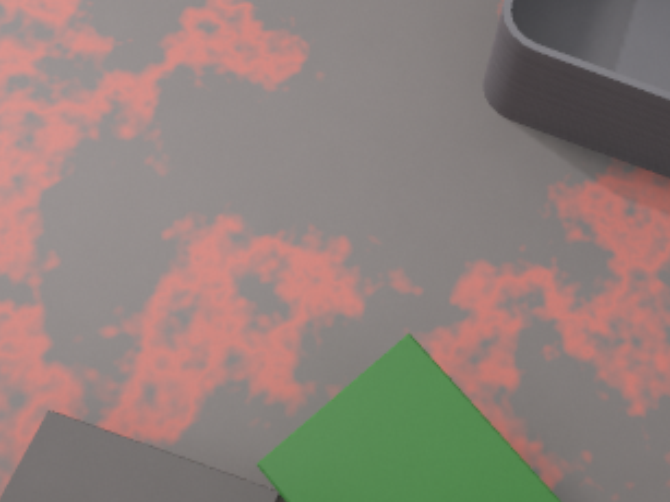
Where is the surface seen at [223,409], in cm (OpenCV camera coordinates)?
(-3.3, 5.1, 21.8)

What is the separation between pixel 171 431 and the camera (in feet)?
0.711

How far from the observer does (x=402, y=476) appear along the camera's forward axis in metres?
0.153

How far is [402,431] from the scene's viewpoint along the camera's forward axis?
0.514 ft

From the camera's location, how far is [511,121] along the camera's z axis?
248mm

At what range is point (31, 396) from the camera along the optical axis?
0.734 feet

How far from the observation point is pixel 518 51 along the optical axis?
21.3 cm

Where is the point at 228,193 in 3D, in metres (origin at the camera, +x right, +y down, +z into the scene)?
(-0.035, -0.020, 0.244)

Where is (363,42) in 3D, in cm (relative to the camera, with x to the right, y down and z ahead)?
(1.3, -8.2, 26.3)

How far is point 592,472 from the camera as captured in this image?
0.201 metres

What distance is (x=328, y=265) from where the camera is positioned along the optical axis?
0.232 m

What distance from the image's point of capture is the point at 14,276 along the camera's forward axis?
0.238 meters
